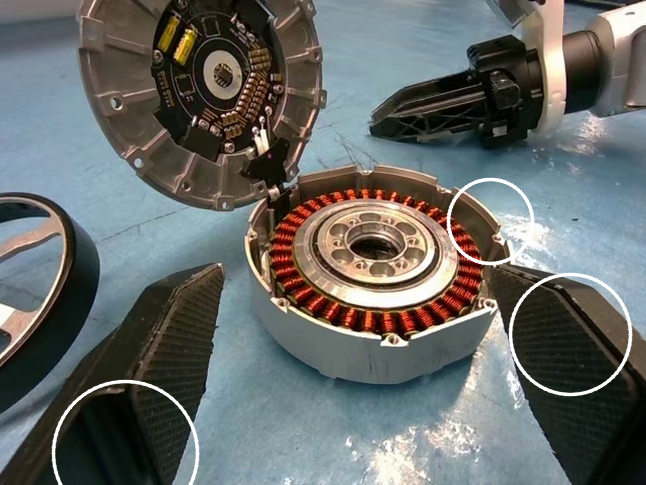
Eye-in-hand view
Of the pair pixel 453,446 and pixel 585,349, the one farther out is pixel 453,446.
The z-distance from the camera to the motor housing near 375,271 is 13.9 centimeters.
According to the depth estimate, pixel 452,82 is 25.2 centimeters from the camera.
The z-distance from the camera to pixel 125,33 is 10.8 centimeters.
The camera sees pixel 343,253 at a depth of 14.4 centimeters.
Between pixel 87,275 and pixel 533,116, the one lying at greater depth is pixel 533,116.
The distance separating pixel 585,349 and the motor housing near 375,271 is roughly 7.6 centimeters.
